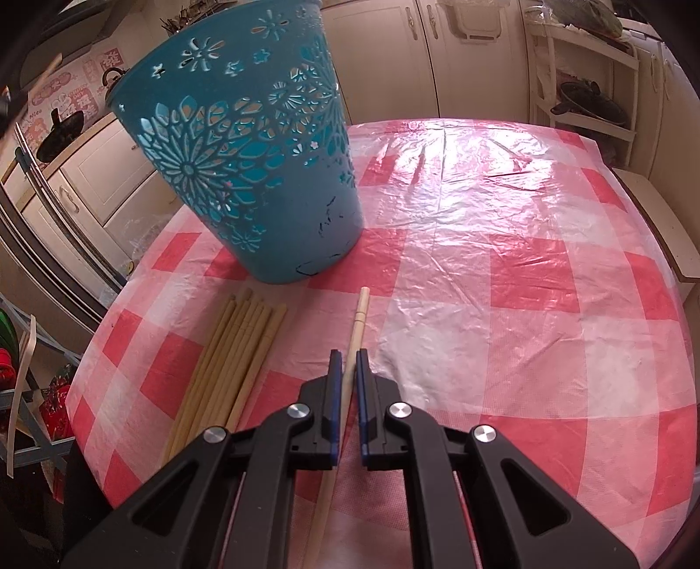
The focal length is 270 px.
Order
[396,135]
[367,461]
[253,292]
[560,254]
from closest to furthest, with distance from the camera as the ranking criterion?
[367,461], [560,254], [253,292], [396,135]

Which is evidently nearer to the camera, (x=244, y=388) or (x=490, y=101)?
(x=244, y=388)

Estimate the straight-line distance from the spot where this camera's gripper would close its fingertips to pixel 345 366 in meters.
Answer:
0.004

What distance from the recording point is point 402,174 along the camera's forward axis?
8.74 inches

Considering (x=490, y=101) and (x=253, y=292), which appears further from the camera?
(x=490, y=101)

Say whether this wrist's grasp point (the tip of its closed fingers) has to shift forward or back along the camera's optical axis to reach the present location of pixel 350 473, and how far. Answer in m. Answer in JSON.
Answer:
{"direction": "back", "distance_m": 0.032}

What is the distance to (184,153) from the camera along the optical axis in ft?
0.30

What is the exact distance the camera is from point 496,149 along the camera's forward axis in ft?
0.70

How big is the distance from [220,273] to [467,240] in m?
0.19

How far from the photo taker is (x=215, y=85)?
7.0cm

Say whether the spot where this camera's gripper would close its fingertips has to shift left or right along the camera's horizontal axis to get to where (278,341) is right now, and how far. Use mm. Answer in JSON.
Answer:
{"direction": "left", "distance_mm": 42}

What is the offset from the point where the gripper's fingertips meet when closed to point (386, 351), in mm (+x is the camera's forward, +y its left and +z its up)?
(1, -17, 8)

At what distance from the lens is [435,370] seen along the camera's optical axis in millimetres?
117

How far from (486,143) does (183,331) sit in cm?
33.2

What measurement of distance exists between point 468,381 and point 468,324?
0.098 feet

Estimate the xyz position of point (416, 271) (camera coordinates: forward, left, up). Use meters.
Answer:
(0.155, -0.039, 0.013)

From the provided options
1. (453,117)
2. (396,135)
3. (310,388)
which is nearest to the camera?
(310,388)

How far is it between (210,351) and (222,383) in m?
0.03

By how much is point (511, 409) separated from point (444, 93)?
108.1 cm

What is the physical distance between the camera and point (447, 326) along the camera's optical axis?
129 mm

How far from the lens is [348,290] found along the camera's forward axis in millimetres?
161

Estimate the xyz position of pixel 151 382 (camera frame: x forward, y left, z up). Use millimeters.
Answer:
(154, 150, -68)

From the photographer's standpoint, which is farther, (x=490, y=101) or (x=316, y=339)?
(x=490, y=101)

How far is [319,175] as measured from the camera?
129 mm

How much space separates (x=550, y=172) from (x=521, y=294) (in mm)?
152

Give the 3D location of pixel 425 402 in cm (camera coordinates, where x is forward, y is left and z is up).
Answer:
(10.9, -3.3, -4.8)

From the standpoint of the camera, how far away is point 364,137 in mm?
295
